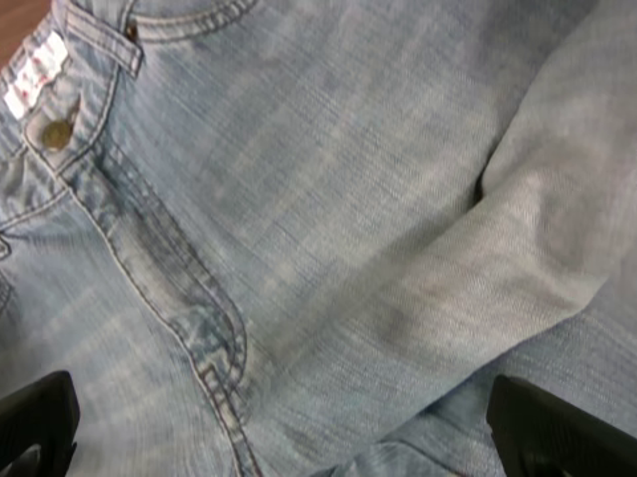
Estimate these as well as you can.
- distance camera to pixel column 104, row 102 (mm): 210
- distance camera to pixel column 307, row 121 (mm): 185
- distance camera to pixel column 141, row 130 (mm): 206
- distance camera to pixel column 470, row 85 (mm): 159
- distance camera to pixel column 187, row 321 (mm): 213
- distance camera to pixel column 40, row 151 (mm): 227
